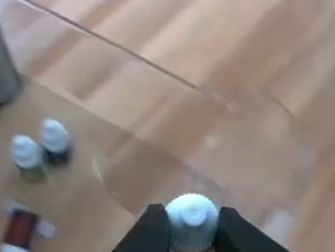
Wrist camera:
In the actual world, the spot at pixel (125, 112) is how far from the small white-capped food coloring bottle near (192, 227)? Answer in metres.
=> 0.223 metres
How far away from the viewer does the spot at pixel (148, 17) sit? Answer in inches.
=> 14.0 inches
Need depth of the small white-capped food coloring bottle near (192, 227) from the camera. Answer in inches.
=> 3.7 inches
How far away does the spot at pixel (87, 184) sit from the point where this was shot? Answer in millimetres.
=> 279 millimetres
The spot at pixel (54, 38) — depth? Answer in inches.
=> 13.2 inches
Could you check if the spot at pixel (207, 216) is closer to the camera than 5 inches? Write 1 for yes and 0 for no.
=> 1
